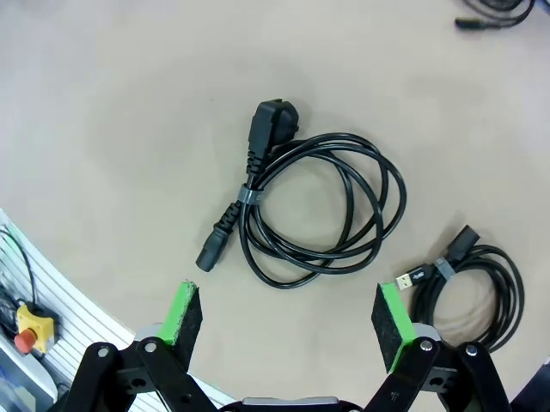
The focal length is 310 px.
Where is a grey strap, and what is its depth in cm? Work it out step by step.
Location: (249, 196)
Edges: (239, 192), (261, 199)
Span in pixels = sqrt((261 - 239)^2 + (199 - 192)^2) = 23 px
Real span: about 1.9 cm
Depth = focal length * real span / span in pixels = 310 * 1.9 / 23 = 25.6 cm
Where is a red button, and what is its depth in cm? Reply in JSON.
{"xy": [26, 339], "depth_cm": 40.9}
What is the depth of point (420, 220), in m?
0.263
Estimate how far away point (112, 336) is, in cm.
48.2
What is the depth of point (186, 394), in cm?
7.3
